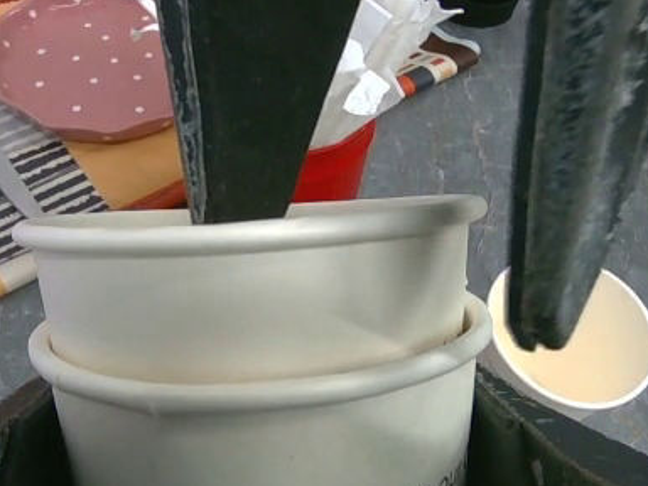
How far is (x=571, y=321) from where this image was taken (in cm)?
7.4

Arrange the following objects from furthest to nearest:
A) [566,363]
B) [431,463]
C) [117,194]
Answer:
1. [117,194]
2. [566,363]
3. [431,463]

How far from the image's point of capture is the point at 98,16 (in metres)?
0.60

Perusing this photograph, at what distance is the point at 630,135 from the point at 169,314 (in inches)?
2.14

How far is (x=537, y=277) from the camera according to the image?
7.1cm

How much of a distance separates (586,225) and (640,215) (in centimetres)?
53.1

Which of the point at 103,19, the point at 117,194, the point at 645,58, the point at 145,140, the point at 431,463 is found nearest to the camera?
the point at 645,58

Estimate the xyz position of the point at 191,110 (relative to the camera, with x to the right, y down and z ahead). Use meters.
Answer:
(-0.017, -0.017, 0.086)

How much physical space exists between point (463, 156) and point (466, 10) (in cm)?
17.0

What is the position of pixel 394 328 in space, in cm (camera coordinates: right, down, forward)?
(0.9, 1.1, 8.8)

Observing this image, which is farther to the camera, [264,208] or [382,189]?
[382,189]

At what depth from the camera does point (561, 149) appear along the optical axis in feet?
0.22

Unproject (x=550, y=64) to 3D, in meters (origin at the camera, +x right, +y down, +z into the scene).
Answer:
(0.021, -0.016, 0.064)

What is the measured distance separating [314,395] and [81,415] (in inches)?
1.34

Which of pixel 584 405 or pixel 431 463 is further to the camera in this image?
pixel 584 405

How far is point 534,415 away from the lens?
104 mm

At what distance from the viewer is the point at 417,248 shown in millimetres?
89

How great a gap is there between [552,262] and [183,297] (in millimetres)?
42

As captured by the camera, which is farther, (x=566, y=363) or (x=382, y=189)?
(x=382, y=189)

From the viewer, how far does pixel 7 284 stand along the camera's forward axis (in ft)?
1.41

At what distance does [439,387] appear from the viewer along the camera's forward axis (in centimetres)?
9.3

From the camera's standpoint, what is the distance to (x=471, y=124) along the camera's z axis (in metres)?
0.59

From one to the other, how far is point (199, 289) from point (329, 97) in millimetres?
229
